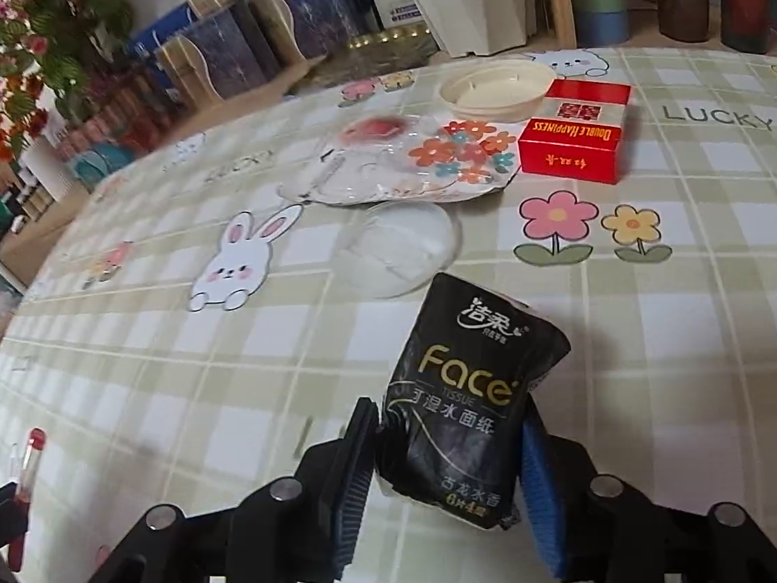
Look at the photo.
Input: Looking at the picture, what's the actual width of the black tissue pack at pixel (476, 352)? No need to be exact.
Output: 4cm
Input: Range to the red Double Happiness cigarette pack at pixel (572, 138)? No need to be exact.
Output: 21cm
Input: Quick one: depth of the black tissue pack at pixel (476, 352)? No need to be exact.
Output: 12cm
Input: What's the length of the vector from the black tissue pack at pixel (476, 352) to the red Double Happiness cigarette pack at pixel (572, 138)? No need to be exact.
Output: 16cm
